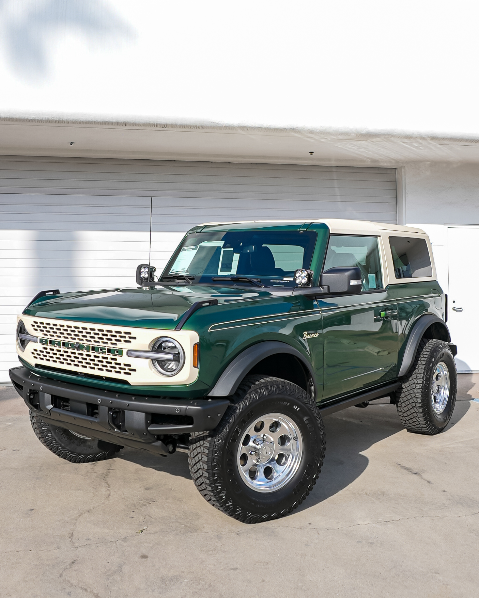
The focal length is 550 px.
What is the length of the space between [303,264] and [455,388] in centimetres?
257

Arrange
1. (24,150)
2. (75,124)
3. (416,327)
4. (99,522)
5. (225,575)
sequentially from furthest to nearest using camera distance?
1. (24,150)
2. (75,124)
3. (416,327)
4. (99,522)
5. (225,575)

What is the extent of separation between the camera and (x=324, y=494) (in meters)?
3.90

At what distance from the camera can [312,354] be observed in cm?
387

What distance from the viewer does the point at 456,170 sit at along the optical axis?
8727 millimetres

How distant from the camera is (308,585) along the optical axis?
2.76 metres

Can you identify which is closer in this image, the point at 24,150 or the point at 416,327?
the point at 416,327

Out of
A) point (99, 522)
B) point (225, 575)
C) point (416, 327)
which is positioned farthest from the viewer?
point (416, 327)

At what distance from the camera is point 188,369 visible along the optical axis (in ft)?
9.96

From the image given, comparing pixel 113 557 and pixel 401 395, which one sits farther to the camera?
pixel 401 395

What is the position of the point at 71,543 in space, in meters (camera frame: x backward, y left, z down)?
(-3.16, 0.97, 1.41)

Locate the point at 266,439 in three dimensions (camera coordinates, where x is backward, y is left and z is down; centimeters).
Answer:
(-352, -17, 90)

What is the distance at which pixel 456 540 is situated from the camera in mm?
3225

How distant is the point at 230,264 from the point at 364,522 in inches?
83.9

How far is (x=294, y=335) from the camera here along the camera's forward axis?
3719mm

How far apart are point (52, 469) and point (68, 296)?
143 cm

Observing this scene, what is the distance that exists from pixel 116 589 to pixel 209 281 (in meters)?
2.30

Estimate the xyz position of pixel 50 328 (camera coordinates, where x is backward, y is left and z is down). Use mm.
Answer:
(-3607, 1239, 193)

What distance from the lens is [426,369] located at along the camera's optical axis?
5.08 metres

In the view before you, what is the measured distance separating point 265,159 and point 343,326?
494 centimetres

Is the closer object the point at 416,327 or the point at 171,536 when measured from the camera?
the point at 171,536

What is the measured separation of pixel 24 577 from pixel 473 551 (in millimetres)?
2436

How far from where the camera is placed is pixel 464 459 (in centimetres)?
464
